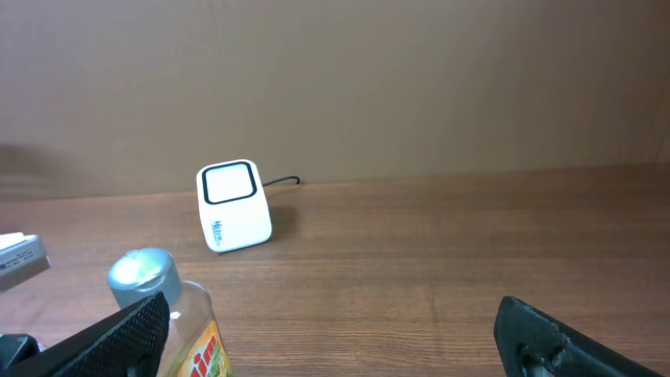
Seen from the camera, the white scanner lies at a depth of 0.45 metres.
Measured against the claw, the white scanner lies left.
